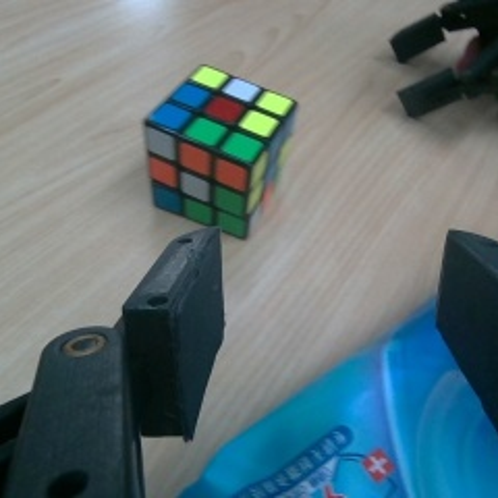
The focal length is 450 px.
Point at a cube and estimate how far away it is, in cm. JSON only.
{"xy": [218, 129], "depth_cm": 20.8}
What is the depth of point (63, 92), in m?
0.289
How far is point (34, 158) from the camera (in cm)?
25.3
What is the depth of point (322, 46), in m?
0.369
